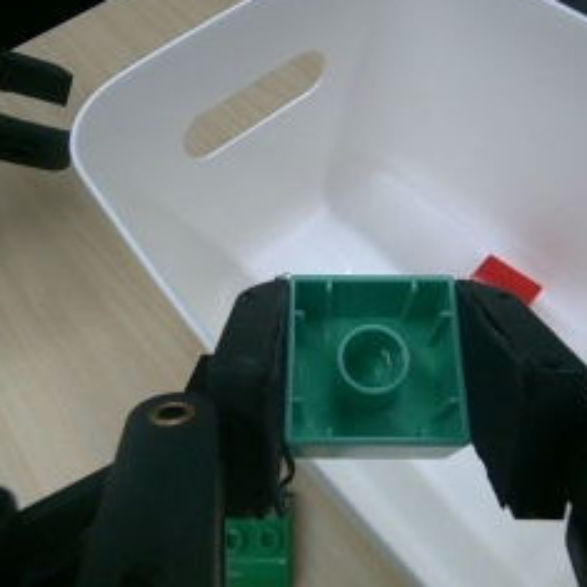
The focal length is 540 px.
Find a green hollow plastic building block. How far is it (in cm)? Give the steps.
Location: (378, 405)
Edges: (377, 276), (377, 455)
Apparent size = 455 − 276 = 179 px
Actual size ≈ 3.1 cm
Distance = focal length × actual size ÷ apparent size = 540 × 3.1 ÷ 179 = 9.4 cm
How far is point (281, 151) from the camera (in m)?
0.29
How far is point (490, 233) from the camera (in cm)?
31.7
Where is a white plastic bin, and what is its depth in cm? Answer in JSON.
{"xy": [495, 131], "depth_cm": 27.0}
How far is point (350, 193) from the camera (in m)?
0.34
